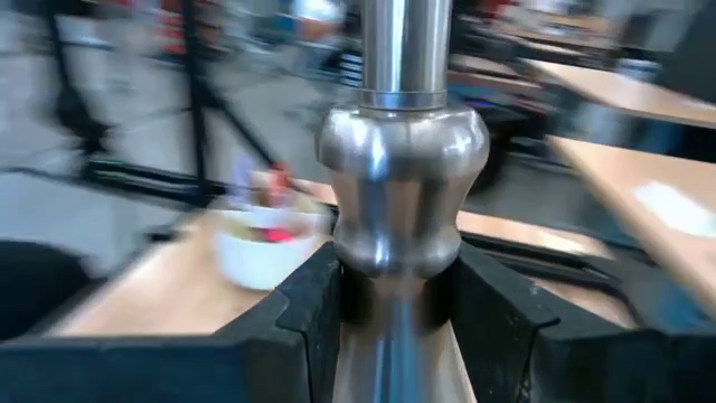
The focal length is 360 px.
What's the distance to the stand stem at pixel (401, 213) from the camera position? Reply in plain English. Roughly 82 mm from the viewpoint.
Which object lies further away from the lens, the point at (168, 333) or the point at (568, 181)? Reply in plain English. The point at (568, 181) sits farther back.
i need the depth for the point at (397, 376)
Reply in plain English. About 93 mm from the camera.
how far apart the stand stem at pixel (401, 213) and the point at (206, 128)
Reply in plain English. About 610 mm apart.
Which is nearest the camera out of the point at (206, 128) and the point at (509, 384)? Reply in plain English. Pretty sure it's the point at (509, 384).
From the camera, how far is the point at (290, 165)? Reply in plain English. Its depth is about 2767 mm.
Along the viewing direction, how far away is the point at (206, 63)? Reply in plain English. 573 mm from the camera.
Give an estimate of the distance between the point at (290, 165) and the point at (568, 181). Reply in plain English. Straight line: 2354 mm.
